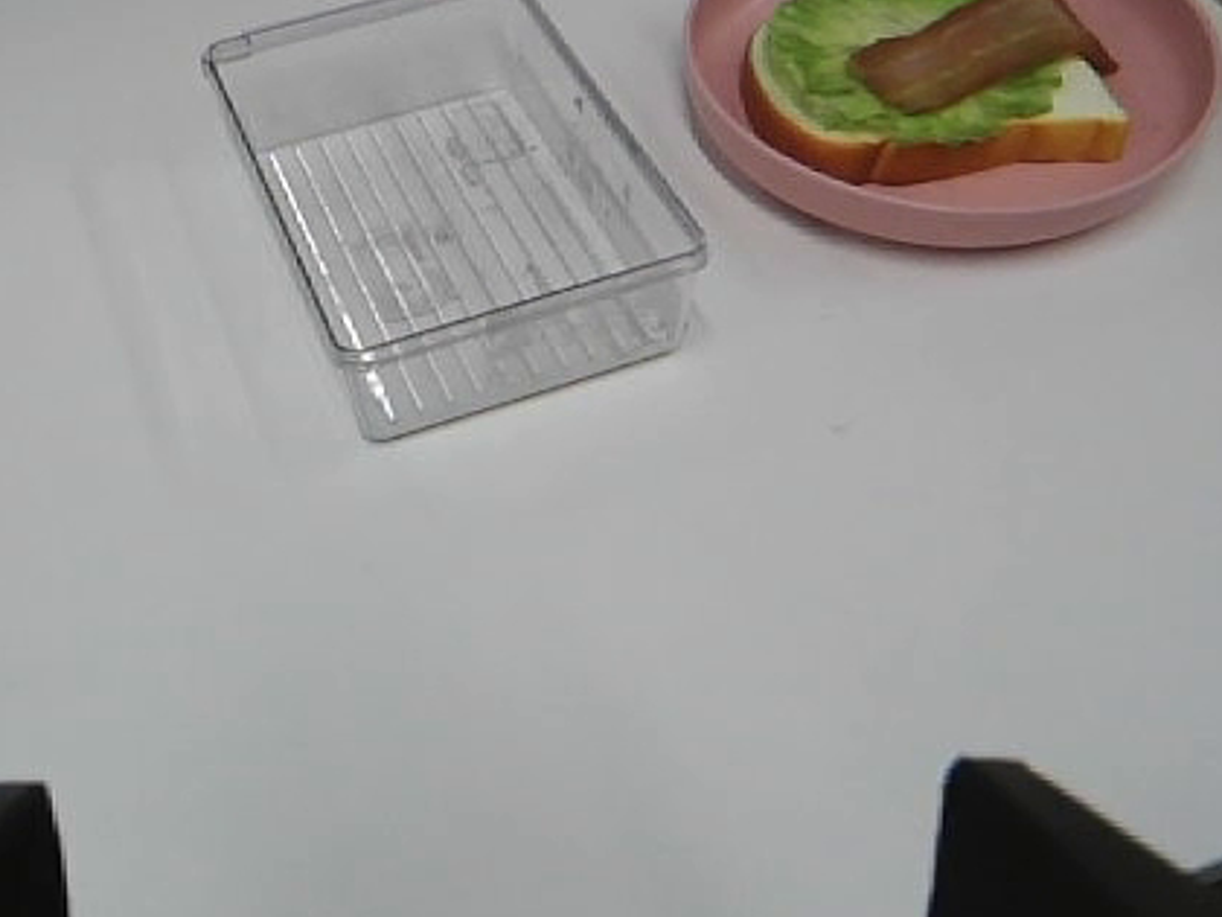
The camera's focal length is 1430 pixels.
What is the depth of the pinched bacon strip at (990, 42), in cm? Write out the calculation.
True size: about 9.1 cm
Opposite edges: (855, 73), (1080, 23)
Size in pixels = sqrt((1080 - 855)^2 + (73 - 23)^2) = 230 px
Depth = focal length * true size / size in pixels = 1430 * 9.1 / 230 = 56.6 cm
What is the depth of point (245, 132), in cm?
53.8
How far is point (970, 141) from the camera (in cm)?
55.0
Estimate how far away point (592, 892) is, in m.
0.39
